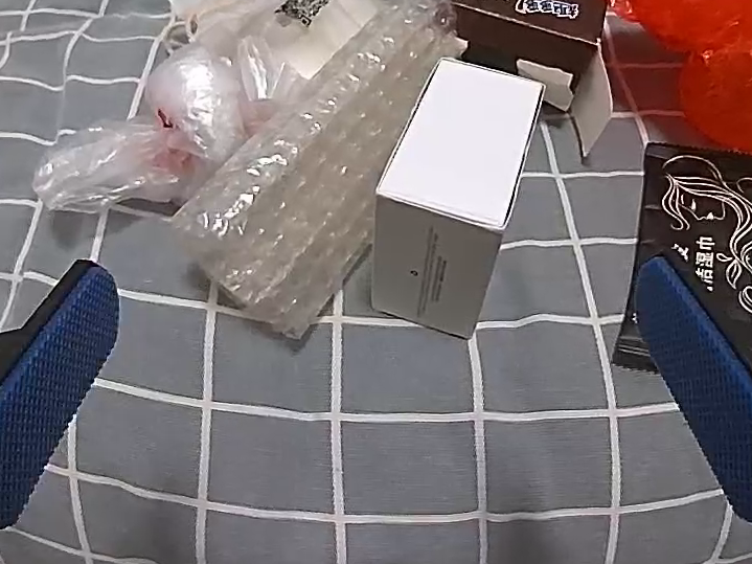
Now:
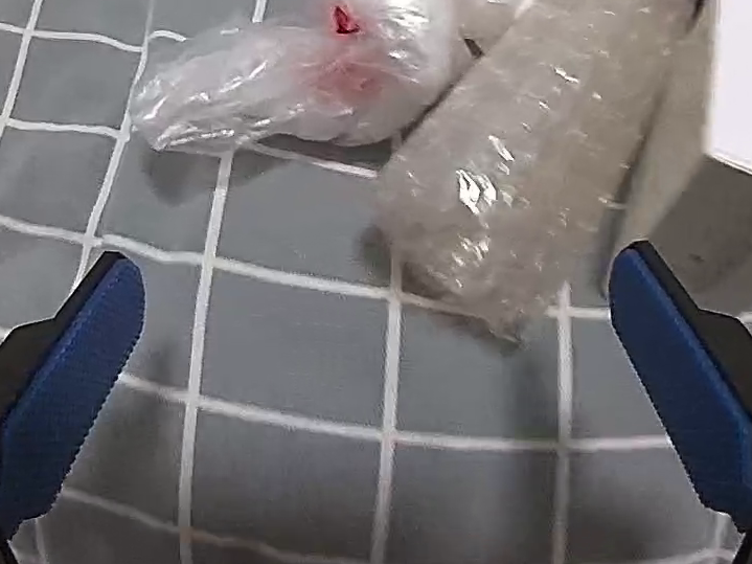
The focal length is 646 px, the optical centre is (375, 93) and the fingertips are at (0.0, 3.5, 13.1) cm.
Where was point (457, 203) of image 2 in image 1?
[208, 232]
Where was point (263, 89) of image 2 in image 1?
[116, 167]
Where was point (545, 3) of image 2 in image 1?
[300, 96]
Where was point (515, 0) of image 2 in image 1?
[279, 96]
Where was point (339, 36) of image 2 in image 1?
[164, 129]
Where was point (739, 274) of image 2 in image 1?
[451, 286]
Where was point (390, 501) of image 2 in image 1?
[209, 453]
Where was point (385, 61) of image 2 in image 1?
[189, 145]
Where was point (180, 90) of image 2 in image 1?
[63, 170]
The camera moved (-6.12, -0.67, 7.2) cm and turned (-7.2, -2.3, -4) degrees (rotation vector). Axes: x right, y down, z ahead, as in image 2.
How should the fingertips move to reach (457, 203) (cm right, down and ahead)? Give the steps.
Same point in image 1: (208, 232)
Lens distortion: small
Corrected for the turn = (208, 232) rotated by (7.2, 2.3, 4) degrees = (232, 137)
Disparity in x = 232 - 457 = -225 px
Pixels from centre = 232 - 375 = -143 px
Depth = (focal length × move right - pixels from centre × move ahead) / disparity = (646 × (-6.12) - (-143) × 7.2) / (-225) = (-3953.52 - (-1029.6)) / (-225) = -2923.92 / (-225) = 13.0 cm
Right of the camera = (x - centre x) × depth / focal length = (457 - 375) × 13.0 / 646 = 1.7 cm
Down from the camera = (y - centre y) × depth / focal length = (203 - 93) × 13.0 / 646 = 2.2 cm
Offset = (right, down, depth) - fingertips = (1.7, 2.2, 13.0) - (0.0, 3.5, 13.1) = (1.7, -1.3, -0.1) cm
Between the fingers? maybe
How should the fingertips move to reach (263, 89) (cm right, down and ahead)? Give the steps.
Same point in image 1: (116, 167)
Lens distortion: too large to triangulate
Depth by eye ≈ 16.7 cm
Right of the camera = (x - centre x) × depth / focal length = (263 - 375) × 16.7 / 646 = -2.9 cm
Down from the camera = (y - centre y) × depth / focal length = (89 - 93) × 16.7 / 646 = -0.1 cm
Offset = (right, down, depth) - fingertips = (-2.9, -0.1, 16.7) - (0.0, 3.5, 13.1) = (-2.9, -3.6, 3.6) cm
Between the fingers? no
